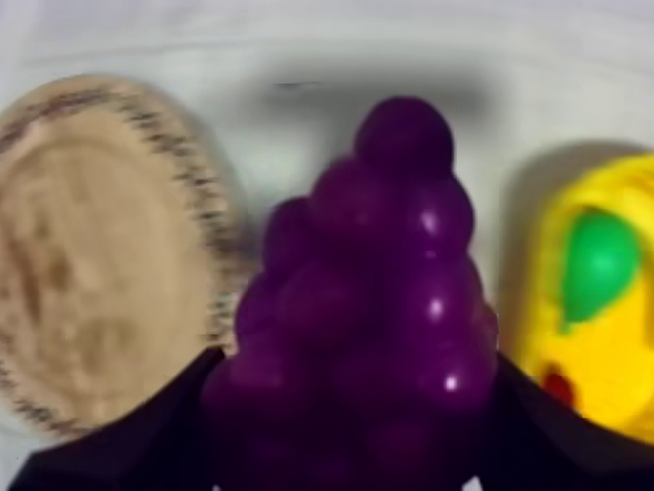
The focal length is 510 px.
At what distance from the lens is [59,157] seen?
0.366m

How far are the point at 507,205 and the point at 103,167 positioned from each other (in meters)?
0.299

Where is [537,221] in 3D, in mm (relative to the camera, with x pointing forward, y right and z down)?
(334, 146, -17)

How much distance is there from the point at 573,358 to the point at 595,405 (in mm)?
47

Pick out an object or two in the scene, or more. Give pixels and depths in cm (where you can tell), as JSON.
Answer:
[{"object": "small red fruit", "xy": [558, 388]}, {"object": "wooden board", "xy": [58, 248], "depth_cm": 37.6}, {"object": "grapes", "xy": [384, 261]}]

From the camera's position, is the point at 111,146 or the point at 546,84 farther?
the point at 111,146

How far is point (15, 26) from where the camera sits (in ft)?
1.198

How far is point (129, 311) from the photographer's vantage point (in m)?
0.370

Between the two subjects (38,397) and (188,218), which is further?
(38,397)

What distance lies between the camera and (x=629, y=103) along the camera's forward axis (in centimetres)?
31.7

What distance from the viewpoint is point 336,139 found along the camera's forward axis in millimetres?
343

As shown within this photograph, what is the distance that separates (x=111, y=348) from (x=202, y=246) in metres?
0.120

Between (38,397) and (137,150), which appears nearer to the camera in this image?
(137,150)

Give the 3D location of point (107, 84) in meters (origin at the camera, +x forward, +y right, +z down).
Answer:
(0.349, -0.169, -0.122)

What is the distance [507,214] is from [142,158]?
0.868 ft

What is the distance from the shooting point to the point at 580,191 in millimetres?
230

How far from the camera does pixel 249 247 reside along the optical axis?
1.155ft

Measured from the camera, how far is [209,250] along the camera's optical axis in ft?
1.154
